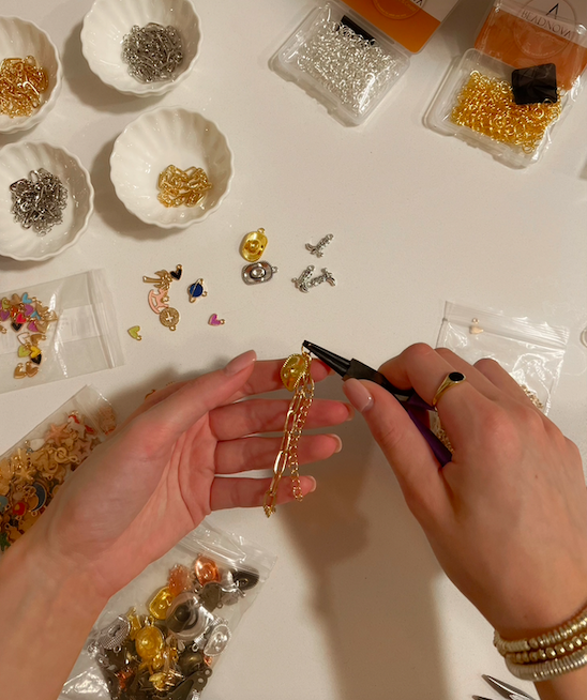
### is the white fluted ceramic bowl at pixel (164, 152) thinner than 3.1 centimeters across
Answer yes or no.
no

